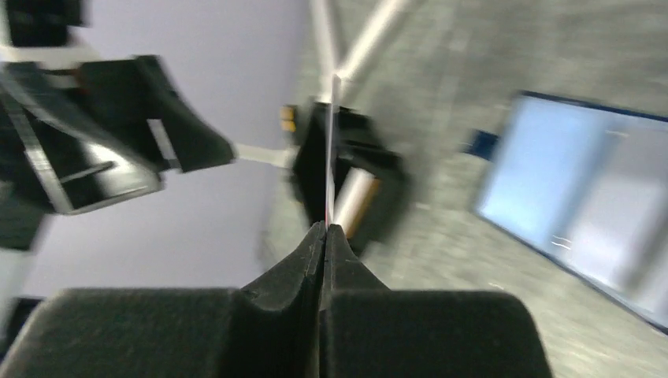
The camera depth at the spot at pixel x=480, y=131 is 30 centimeters.
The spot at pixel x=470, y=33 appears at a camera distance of 32 centimeters.
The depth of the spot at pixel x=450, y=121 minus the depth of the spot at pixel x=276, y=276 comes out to 25 centimeters.
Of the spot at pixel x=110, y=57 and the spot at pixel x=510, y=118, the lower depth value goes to the spot at pixel x=510, y=118.
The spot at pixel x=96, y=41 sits 61 centimeters from the camera.
